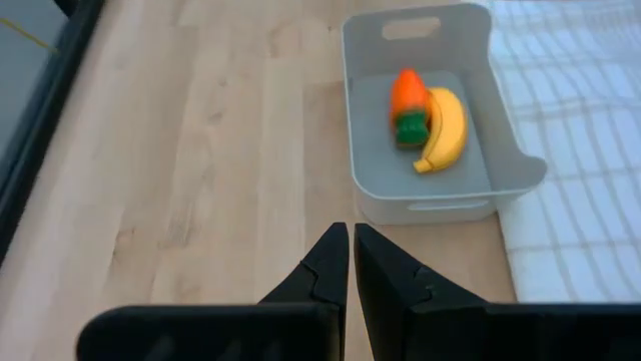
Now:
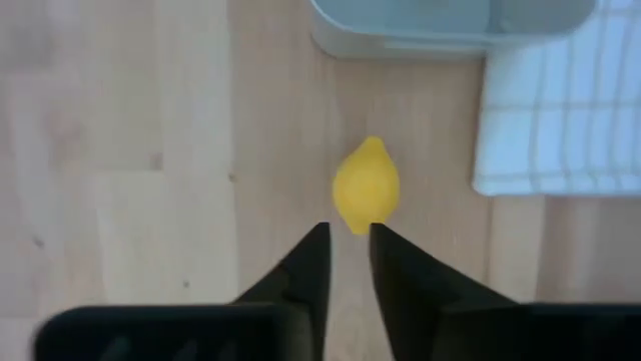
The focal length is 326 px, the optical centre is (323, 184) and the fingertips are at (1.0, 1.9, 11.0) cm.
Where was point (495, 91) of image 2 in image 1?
[512, 235]
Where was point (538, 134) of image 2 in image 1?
[566, 268]
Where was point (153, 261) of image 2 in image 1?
out of view
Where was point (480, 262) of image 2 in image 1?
out of view
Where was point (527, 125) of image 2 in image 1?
[553, 262]
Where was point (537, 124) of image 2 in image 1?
[561, 261]
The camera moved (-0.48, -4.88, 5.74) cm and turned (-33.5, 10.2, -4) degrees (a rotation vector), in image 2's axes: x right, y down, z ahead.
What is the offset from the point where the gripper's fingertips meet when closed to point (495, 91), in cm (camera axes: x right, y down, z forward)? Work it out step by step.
In image 1: (512, 235)
Lens distortion: small
Without the rotation = (512, 235) rotated by (33.5, -10.2, 4) degrees = (453, 50)
Shift in x = 453 − 495 = -42 px
Pixels from centre = 453 − 323 = 130 px
Depth = (focal length × move right − pixels from centre × move ahead) ÷ shift = (326 × (-0.48) − 130 × 5.74) ÷ (-42) = (-156.48 − 746.2) ÷ (-42) = -902.68 ÷ (-42) = 21.5 cm
Right of the camera ≈ 11.5 cm
Down from the camera ≈ -6.2 cm
Offset = (right, down, depth) − fingertips = (11.5, -6.2, 21.5) − (1.0, 1.9, 11.0) = (10.5, -8.1, 10.5) cm
Between the fingers? no
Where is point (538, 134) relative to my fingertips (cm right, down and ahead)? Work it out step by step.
In image 1: (566, 268)
Lens distortion: small
Without the rotation = (566, 268) rotated by (33.5, -10.2, 4) degrees = (488, 86)
Shift in x = 488 − 538 = -50 px
Pixels from centre = 488 − 323 = 165 px
Depth = (focal length × move right − pixels from centre × move ahead) ÷ shift = (326 × (-0.48) − 165 × 5.74) ÷ (-50) = (-156.48 − 947.1) ÷ (-50) = -1103.58 ÷ (-50) = 22.1 cm
Right of the camera ≈ 14.8 cm
Down from the camera ≈ -3.4 cm
Offset = (right, down, depth) − fingertips = (14.8, -3.4, 22.1) − (1.0, 1.9, 11.0) = (13.8, -5.3, 11.1) cm
Between the fingers? no
